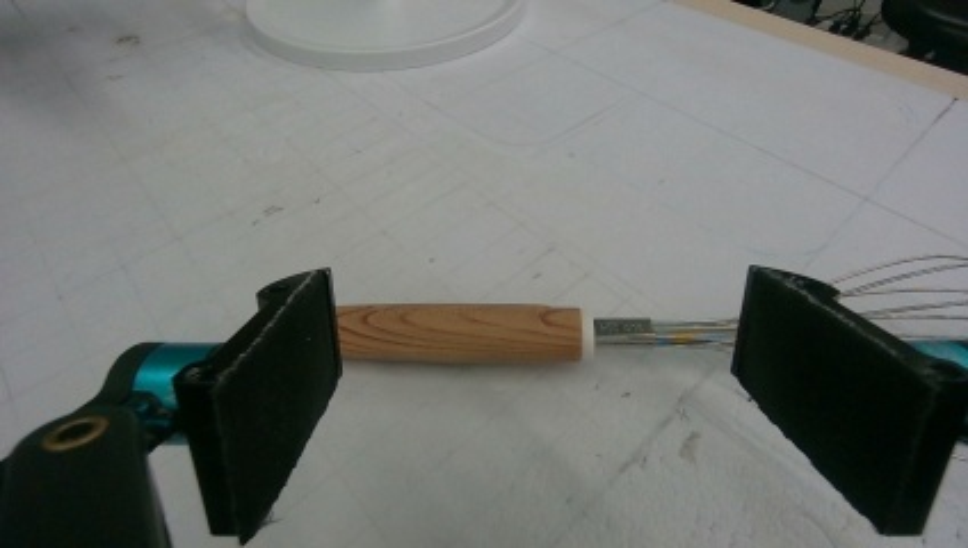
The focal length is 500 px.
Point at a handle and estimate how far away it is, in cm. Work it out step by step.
Pixel: (441, 334)
Endpoints: (464, 304), (464, 361)
Apparent size = 361 - 304 = 57 px
True size ~ 1.9 cm
Depth = focal length * true size / apparent size = 500 * 1.9 / 57 = 16.7 cm
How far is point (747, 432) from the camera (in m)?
0.152
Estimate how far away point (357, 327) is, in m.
0.164
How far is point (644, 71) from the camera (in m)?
0.306
